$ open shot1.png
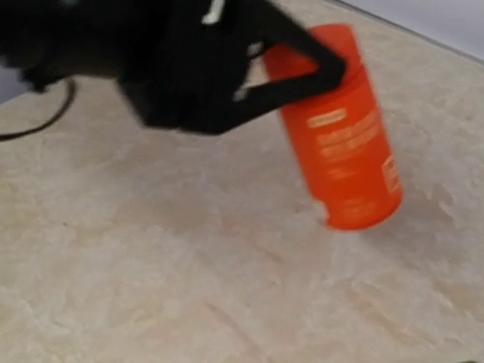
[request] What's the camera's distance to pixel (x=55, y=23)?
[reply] 239 mm
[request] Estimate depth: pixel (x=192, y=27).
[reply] 243 mm
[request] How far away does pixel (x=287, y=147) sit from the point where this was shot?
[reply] 573 mm
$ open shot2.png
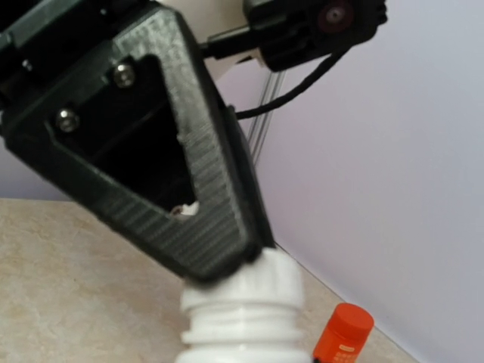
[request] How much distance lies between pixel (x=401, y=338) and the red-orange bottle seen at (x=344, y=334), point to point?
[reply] 278 mm
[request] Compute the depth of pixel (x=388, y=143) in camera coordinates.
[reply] 685 mm
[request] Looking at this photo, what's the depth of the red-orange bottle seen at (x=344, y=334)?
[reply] 423 mm
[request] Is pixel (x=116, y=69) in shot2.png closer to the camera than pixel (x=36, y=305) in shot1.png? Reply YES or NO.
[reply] YES
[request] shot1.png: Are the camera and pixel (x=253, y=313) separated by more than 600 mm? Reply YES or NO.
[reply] NO
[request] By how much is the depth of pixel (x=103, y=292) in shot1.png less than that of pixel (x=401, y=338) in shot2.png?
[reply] 166 mm
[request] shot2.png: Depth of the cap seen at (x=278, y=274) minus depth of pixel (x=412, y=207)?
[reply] -553 mm
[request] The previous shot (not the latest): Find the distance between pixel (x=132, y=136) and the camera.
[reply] 618 mm
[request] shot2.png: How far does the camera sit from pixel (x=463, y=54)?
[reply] 573 mm
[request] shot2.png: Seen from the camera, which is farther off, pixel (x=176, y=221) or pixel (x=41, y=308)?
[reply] pixel (x=41, y=308)
